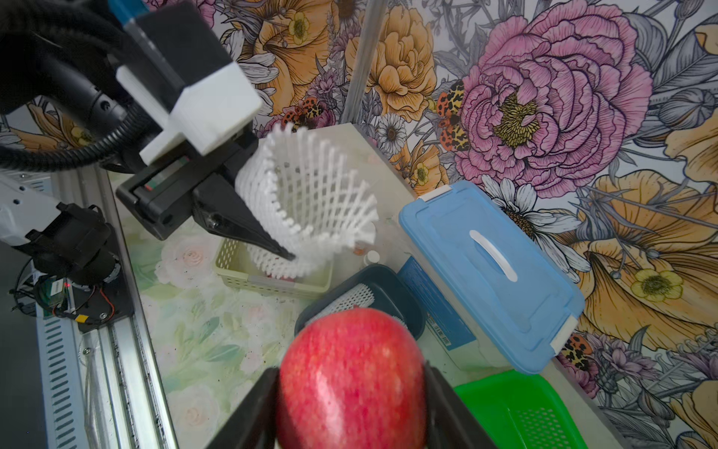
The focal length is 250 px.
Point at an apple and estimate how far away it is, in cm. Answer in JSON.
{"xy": [350, 398], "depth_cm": 7.3}
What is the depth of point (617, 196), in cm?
45.5
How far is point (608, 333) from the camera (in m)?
0.526
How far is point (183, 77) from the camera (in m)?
0.103
